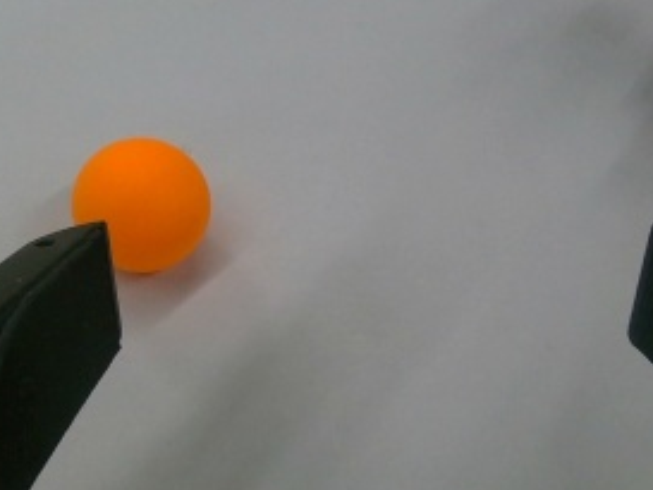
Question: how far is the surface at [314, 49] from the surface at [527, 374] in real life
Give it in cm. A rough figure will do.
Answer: 17 cm

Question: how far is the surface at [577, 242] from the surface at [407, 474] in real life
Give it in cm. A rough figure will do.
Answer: 12 cm

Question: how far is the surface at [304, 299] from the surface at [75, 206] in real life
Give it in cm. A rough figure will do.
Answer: 8 cm

